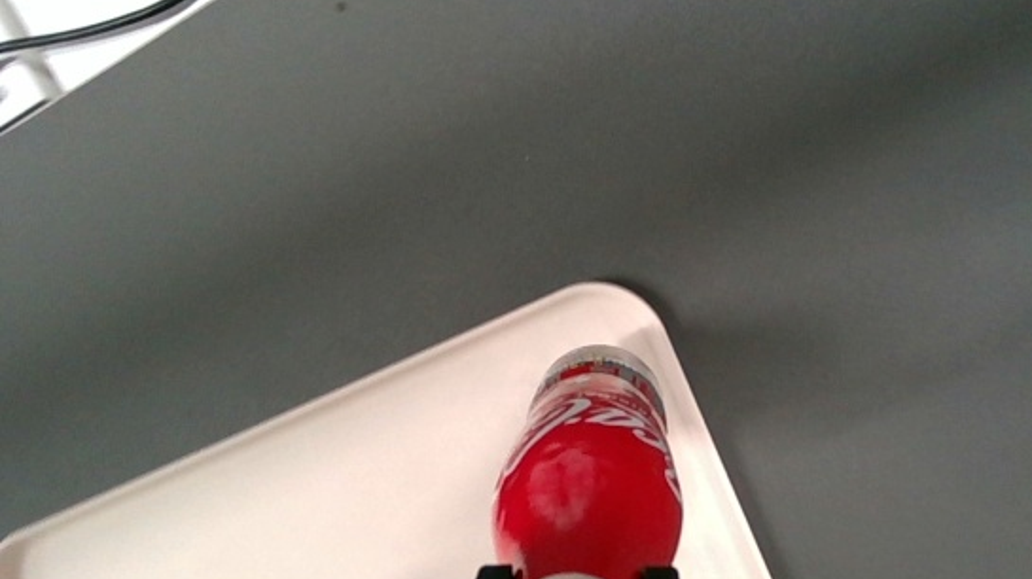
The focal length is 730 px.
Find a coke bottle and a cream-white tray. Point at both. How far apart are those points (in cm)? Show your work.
Coke bottle: at (584, 492), depth ≈ 16.2 cm
Cream-white tray: at (267, 549), depth ≈ 35.6 cm
Difference in the image plane ≈ 17.6 cm
Depth difference = 35.6 - 16.2 = 19.4 cm
Straight-line distance = sqrt(difference in the image plane^2 + depth difference^2) = sqrt(17.6^2 + 19.4^2) = 26.2 cm
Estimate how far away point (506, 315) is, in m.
0.332
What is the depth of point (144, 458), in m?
0.355
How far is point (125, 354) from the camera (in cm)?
34.9
